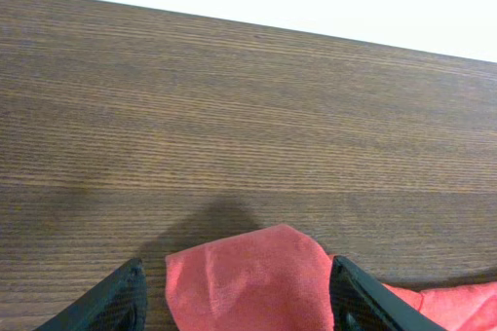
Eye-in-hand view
remaining fingertip advance to the cloth @ <247, 281>?
a: 4.1 cm b: 2.1 cm c: 1.1 cm d: 8.0 cm
-> a: 4.1 cm
Which way in the onboard image, up or down, gets the tool pointing at the cloth @ <247, 281>?
a: up b: down
-> b: down
The cloth @ <247, 281> sideways from the fingers: how far?
-> 0.4 cm right
